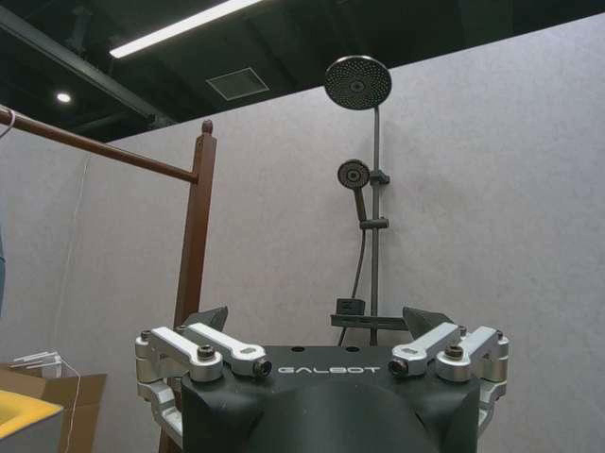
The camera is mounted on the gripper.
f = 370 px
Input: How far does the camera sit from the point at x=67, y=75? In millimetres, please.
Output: 4543 millimetres.
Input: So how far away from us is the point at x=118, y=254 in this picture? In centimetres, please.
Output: Roughly 211.5 centimetres from the viewpoint.
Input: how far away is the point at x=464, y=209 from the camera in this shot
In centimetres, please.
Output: The camera is 130.5 centimetres from the point at x=464, y=209.
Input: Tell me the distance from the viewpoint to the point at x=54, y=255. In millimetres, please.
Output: The point at x=54, y=255 sits about 2262 millimetres away.
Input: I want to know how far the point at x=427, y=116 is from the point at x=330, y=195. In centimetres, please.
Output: Roughly 49.7 centimetres.
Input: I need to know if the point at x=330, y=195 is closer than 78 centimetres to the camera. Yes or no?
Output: No.
